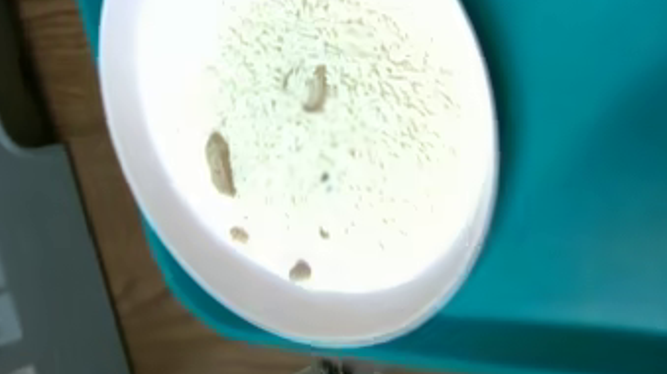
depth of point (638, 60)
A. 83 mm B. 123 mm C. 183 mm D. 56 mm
C. 183 mm
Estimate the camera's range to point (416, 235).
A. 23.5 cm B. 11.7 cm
A. 23.5 cm
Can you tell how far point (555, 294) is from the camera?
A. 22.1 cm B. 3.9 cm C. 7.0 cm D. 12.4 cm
A. 22.1 cm
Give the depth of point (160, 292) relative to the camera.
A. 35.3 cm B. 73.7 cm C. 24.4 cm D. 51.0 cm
A. 35.3 cm
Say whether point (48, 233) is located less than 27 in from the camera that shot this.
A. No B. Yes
B. Yes
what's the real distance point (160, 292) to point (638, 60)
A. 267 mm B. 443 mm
A. 267 mm
